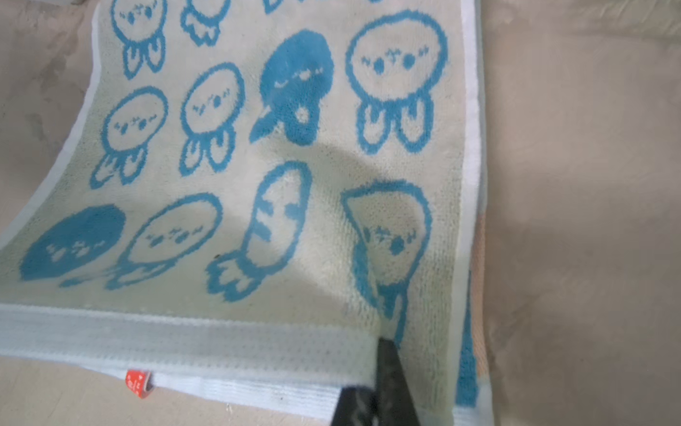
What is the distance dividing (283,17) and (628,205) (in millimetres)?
185

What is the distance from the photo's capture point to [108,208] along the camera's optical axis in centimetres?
20.7

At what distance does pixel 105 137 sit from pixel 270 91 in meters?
0.128

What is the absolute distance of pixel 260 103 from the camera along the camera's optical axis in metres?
0.178

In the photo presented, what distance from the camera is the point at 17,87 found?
322 millimetres

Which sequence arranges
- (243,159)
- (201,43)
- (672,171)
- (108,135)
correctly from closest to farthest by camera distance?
(672,171), (243,159), (201,43), (108,135)

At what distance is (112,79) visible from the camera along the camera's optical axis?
9.21 inches

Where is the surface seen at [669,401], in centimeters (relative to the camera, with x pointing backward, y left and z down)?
(-10.4, -11.1, 5.9)

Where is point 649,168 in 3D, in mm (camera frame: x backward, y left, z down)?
(-108, -115, -15)

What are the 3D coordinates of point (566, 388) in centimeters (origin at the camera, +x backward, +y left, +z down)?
(-11.7, -8.3, 6.0)

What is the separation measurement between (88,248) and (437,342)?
0.606 ft

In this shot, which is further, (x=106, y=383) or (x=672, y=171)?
(x=106, y=383)

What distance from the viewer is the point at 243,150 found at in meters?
0.176

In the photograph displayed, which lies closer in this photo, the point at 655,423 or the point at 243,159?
the point at 655,423

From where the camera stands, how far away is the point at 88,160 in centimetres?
22.8

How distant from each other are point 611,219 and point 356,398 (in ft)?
0.363

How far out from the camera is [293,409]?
0.536 feet

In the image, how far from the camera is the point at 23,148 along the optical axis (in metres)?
0.304

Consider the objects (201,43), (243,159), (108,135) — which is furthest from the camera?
(108,135)

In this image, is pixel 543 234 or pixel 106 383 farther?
pixel 106 383

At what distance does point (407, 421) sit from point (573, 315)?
8.8 centimetres

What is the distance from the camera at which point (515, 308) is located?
4.96 inches

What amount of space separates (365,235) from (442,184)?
0.038 meters
